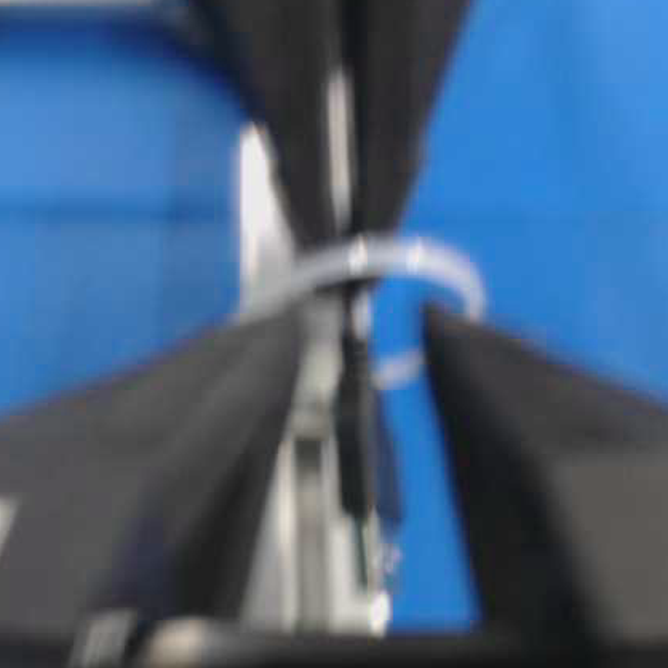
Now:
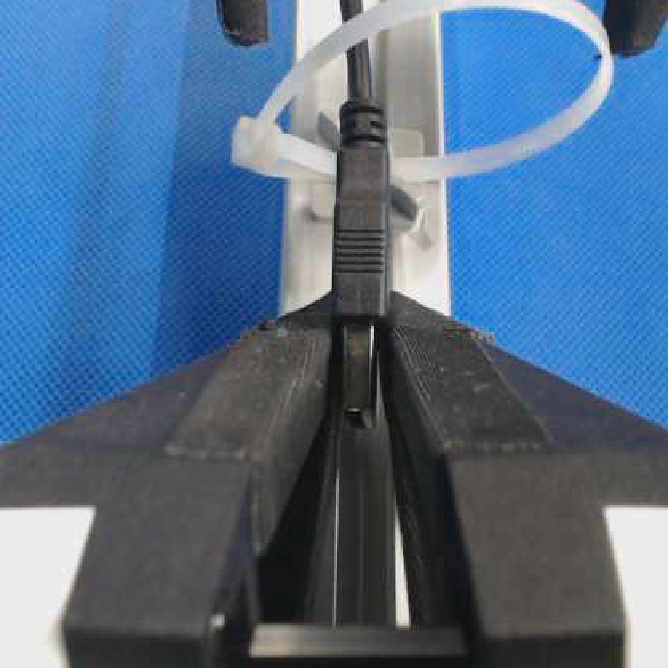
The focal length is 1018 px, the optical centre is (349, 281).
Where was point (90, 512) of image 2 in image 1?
on the gripper
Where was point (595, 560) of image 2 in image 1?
on the gripper
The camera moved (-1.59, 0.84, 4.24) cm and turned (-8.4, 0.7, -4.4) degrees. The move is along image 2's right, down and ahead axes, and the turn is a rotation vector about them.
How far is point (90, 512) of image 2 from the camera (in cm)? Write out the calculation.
Same point in image 1: it moves with the camera, so can't triangulate
Depth ≈ 6.8 cm
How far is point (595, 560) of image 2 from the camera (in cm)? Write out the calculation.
Same point in image 1: it moves with the camera, so can't triangulate
Depth ≈ 6.4 cm
